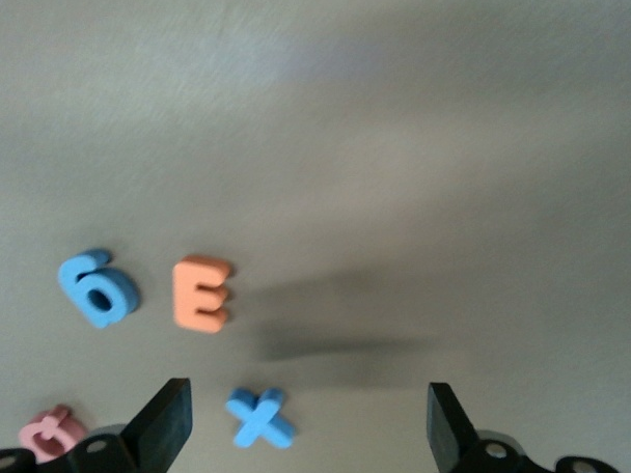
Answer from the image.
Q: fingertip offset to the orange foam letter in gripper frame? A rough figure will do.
left 4 centimetres, up 5 centimetres, forward 0 centimetres

